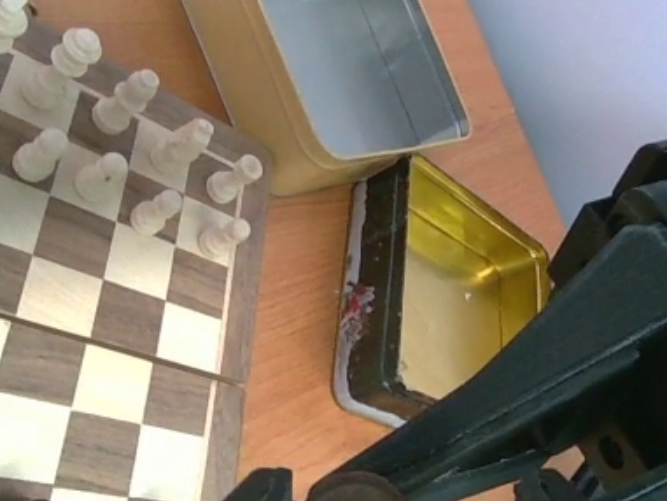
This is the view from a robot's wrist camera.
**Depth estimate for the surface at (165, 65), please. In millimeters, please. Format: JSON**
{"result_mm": 411}

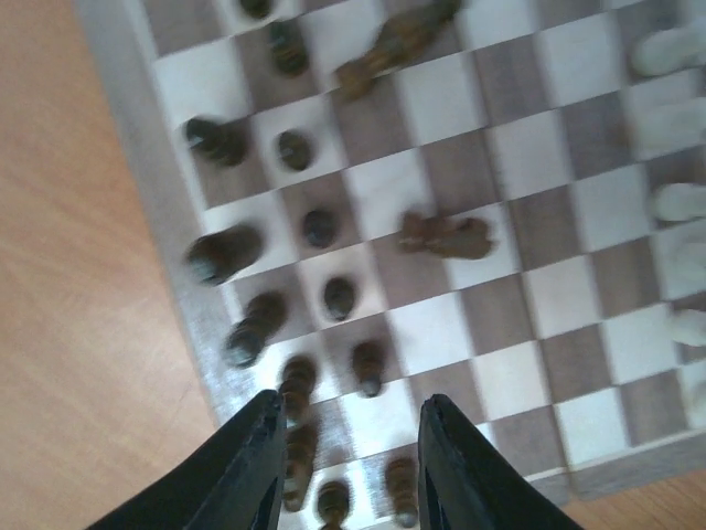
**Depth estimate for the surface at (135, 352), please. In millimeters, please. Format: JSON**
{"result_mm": 207}

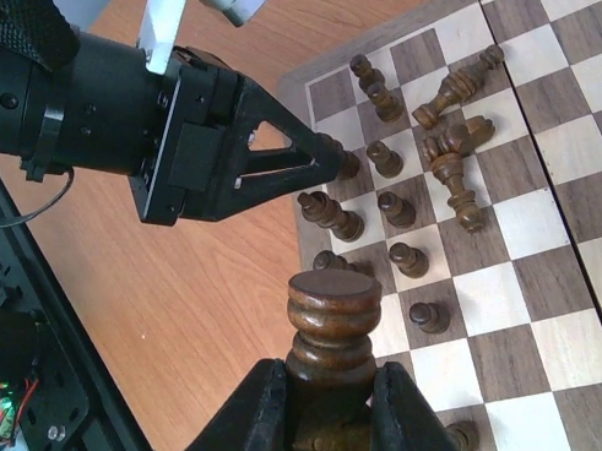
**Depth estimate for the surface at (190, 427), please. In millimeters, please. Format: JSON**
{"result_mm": 327}

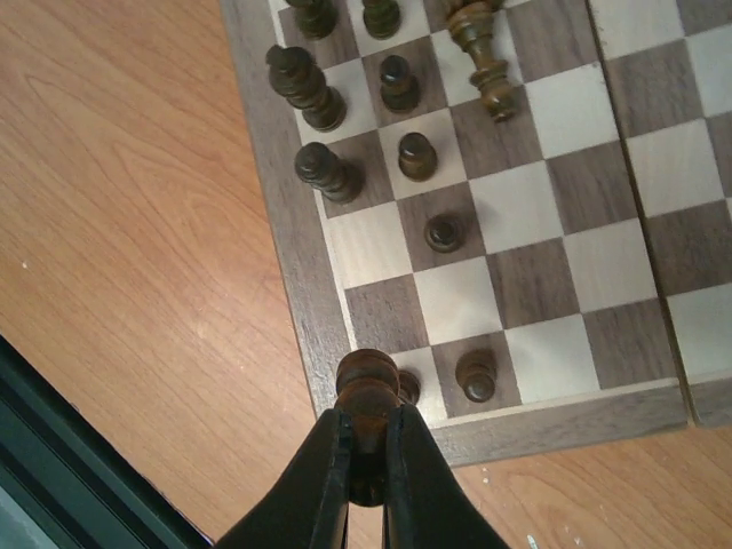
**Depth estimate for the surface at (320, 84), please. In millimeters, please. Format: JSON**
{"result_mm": 154}

